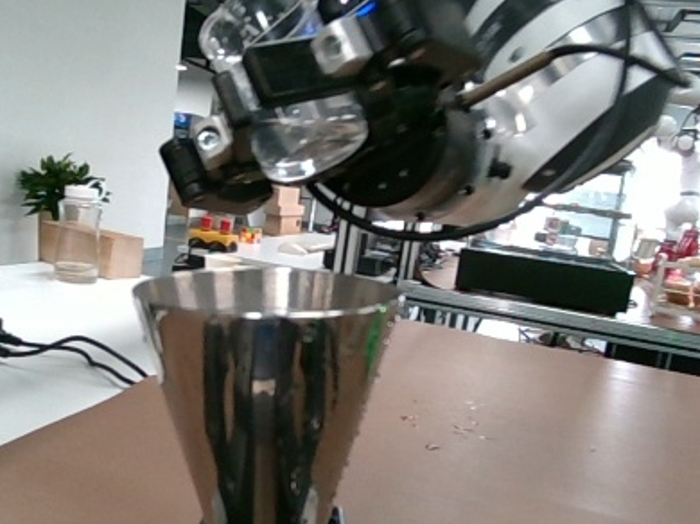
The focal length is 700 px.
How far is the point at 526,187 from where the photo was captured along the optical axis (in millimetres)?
345

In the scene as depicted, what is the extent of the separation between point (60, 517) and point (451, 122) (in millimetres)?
394

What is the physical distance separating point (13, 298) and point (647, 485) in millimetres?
1021

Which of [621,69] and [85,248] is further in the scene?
[85,248]

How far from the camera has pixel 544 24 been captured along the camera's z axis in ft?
1.05

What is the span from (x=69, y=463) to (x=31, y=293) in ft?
2.49

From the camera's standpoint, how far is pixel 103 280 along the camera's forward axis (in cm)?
145.4

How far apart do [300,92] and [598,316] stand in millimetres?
1817

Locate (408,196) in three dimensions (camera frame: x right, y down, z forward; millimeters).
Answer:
(26, -29, 316)

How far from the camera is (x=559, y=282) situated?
6.540 feet

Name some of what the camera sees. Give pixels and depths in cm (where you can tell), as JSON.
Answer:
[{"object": "beaker", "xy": [313, 139]}, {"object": "jigger", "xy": [262, 444], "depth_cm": 10.5}]

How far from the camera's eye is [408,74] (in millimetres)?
264

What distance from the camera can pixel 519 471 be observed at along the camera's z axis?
0.71 m

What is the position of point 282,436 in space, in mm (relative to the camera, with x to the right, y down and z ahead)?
(-10, 27, 105)

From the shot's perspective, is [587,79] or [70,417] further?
[70,417]

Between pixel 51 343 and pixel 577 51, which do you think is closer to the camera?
pixel 577 51

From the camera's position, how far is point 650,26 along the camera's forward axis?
12.76 inches

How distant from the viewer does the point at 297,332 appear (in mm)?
100
